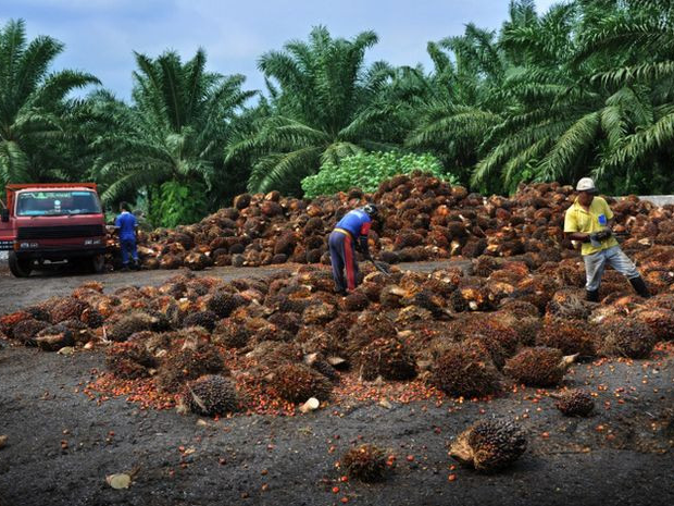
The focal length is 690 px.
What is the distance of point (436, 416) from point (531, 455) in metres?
0.85

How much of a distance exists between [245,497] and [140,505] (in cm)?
63

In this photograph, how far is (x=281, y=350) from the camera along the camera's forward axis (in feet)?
21.2

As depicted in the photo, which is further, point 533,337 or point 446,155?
point 446,155

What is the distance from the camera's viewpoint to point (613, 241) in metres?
8.53

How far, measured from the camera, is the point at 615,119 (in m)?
18.2

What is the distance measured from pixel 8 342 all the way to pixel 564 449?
673cm

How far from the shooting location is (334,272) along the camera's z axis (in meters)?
10.4

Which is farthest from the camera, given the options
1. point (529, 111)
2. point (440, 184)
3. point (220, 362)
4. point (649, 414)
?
point (529, 111)

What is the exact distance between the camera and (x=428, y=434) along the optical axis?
5.08m

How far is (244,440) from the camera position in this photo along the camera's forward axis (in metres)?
5.08

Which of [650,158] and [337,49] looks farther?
[337,49]

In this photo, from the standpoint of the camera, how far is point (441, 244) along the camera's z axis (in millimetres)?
15809

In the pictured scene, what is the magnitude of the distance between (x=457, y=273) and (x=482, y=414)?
5.22m

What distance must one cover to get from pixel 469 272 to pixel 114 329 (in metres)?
6.28

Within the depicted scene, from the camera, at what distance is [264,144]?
91.7ft

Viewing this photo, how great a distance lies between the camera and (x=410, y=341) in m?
6.76

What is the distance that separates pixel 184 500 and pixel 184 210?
88.3ft

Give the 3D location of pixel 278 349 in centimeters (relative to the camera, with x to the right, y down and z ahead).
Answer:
(-55, 91, 649)

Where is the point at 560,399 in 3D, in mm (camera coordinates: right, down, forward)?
(1734, 1139, 5361)

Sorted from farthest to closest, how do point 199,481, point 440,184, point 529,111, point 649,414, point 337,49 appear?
point 337,49, point 529,111, point 440,184, point 649,414, point 199,481

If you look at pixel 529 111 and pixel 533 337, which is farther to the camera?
pixel 529 111

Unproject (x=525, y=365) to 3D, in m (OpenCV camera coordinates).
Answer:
(1.62, 0.96, 5.93)
